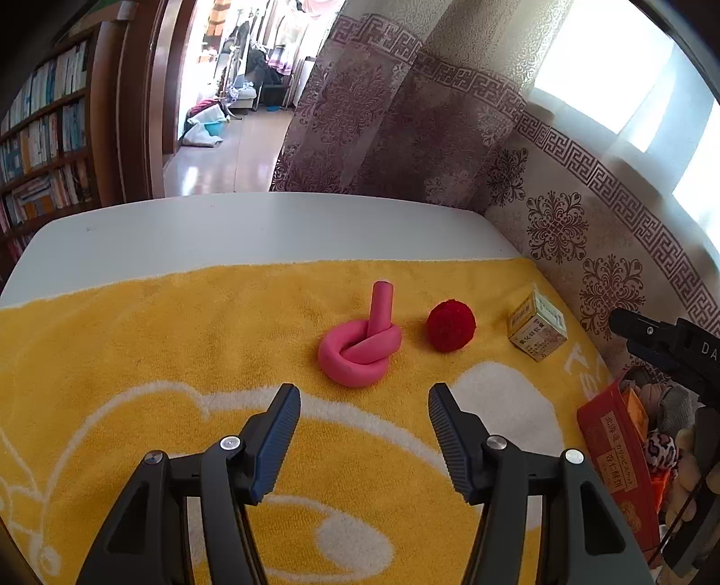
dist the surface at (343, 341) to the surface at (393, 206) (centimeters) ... 28
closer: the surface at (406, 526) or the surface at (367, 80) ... surface at (406, 526)
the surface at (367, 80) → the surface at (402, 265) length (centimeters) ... 26
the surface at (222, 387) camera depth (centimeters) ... 15
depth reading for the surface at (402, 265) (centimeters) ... 29
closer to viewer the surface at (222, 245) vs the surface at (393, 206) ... surface at (222, 245)
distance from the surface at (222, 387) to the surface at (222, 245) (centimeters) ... 15
